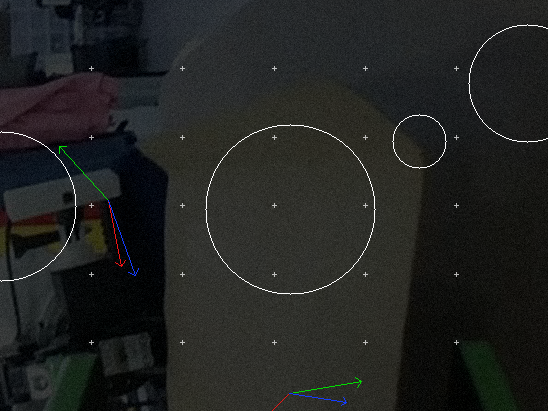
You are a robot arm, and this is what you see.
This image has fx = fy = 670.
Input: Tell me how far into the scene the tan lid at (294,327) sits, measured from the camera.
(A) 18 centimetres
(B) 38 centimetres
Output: (A) 18 centimetres
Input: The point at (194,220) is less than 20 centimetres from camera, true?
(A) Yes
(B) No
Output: (B) No
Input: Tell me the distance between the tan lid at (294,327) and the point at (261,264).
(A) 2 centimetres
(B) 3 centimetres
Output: (B) 3 centimetres
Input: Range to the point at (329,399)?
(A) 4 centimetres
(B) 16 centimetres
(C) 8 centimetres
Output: (B) 16 centimetres
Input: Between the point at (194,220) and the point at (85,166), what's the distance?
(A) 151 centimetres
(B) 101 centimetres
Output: (A) 151 centimetres
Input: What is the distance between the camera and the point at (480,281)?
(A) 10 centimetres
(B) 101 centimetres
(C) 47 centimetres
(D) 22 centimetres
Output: (D) 22 centimetres
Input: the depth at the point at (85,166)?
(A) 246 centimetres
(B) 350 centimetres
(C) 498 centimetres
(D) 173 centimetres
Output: (D) 173 centimetres
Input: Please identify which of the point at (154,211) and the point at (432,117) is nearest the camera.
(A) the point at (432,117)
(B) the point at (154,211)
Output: (A) the point at (432,117)
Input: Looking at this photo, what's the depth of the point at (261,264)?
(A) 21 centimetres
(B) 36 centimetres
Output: (A) 21 centimetres
